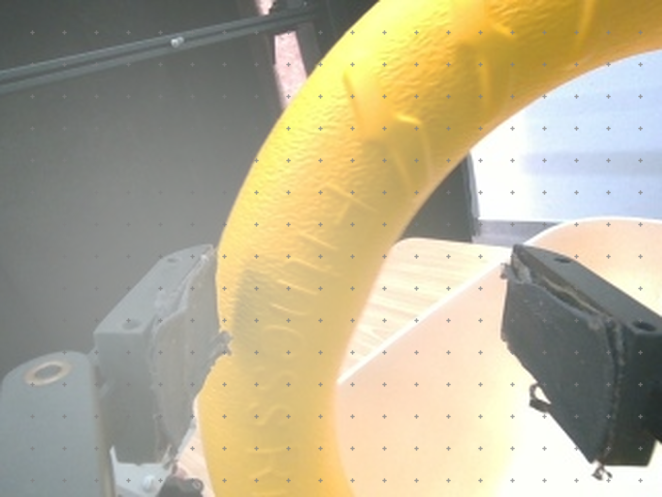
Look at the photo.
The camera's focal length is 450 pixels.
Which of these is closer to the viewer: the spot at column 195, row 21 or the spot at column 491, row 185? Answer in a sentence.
Depth-wise, of the spot at column 195, row 21 and the spot at column 491, row 185, the nearer is the spot at column 195, row 21.
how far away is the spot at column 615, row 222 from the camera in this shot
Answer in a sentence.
The estimated depth of the spot at column 615, row 222 from the camera is 26.0 cm.
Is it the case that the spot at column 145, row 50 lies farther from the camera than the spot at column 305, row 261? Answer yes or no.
yes
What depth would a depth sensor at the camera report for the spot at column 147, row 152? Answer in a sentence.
The estimated depth of the spot at column 147, row 152 from the camera is 108.7 cm.
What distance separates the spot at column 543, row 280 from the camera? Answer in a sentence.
The scene depth at the spot at column 543, row 280 is 9.0 cm.
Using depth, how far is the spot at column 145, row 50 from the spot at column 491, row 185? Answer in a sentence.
The segment joining the spot at column 145, row 50 and the spot at column 491, row 185 has a length of 132.5 cm.
